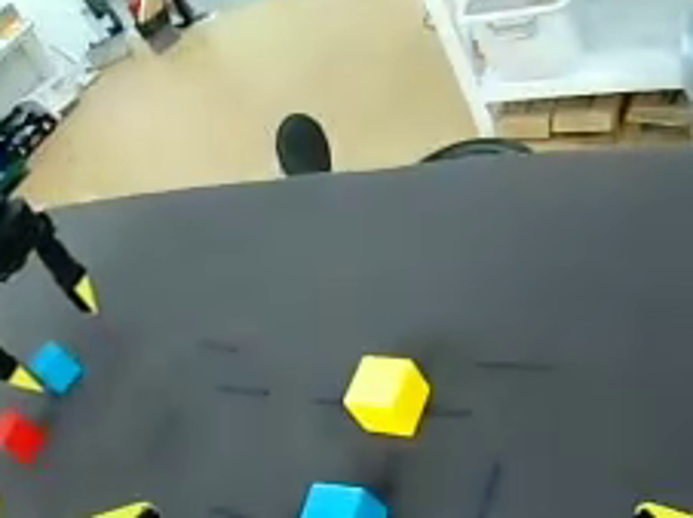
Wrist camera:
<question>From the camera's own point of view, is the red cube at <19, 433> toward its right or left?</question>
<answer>Left.</answer>
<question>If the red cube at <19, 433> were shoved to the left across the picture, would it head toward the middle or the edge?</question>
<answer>The edge.</answer>
